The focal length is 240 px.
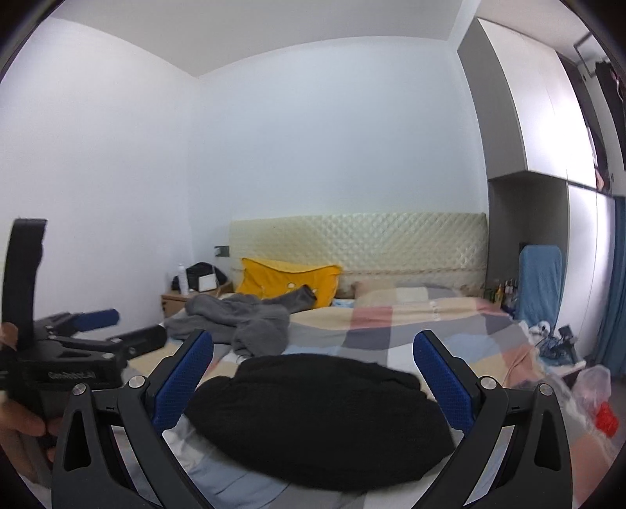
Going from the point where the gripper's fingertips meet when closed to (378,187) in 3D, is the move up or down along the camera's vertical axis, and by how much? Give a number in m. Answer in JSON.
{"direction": "up", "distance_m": 0.504}

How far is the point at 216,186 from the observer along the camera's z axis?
67.93 inches

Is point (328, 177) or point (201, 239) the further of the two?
point (201, 239)

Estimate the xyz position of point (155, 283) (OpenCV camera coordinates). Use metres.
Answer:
(-1.125, 0.157, 1.480)

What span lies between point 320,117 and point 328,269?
103.6cm

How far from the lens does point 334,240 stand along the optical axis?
146.3 centimetres

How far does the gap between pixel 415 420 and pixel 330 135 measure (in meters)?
1.59

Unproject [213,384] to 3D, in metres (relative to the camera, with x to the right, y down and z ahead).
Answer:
(-0.227, 0.286, 0.478)

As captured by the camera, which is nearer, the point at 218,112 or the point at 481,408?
the point at 481,408

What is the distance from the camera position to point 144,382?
0.215 feet

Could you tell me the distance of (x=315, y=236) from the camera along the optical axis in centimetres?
149.1

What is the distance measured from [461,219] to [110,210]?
7.094 ft

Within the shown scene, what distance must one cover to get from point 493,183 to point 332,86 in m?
1.28

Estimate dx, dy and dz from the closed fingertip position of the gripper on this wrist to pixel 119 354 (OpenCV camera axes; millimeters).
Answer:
(-117, 19, -26)

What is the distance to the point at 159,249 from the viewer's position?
152.2 centimetres

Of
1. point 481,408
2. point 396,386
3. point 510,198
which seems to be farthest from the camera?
point 510,198

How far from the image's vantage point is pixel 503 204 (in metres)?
1.15

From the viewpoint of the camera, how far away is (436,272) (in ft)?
4.33

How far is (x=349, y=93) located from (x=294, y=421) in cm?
179.0

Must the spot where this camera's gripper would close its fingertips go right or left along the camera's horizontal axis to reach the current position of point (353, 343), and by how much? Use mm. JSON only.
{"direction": "right", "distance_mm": 161}

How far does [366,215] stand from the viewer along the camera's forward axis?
1.41m

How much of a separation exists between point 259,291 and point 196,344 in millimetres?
1343

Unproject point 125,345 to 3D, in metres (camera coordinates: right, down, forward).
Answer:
(-0.119, 0.054, 0.114)

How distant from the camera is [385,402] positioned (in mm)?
385

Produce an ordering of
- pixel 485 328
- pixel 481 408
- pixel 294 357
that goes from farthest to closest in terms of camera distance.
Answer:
pixel 485 328 → pixel 294 357 → pixel 481 408

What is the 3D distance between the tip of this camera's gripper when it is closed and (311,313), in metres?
0.97
